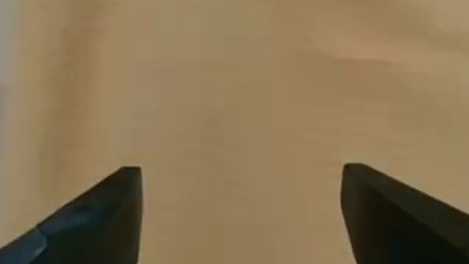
Which way should the end effector shift to line up with the yellow cloth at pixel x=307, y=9, left or right?
I'm going with right.

how far till the fingertips are even with the yellow cloth
No need to be exact.
About 108 mm along the axis.

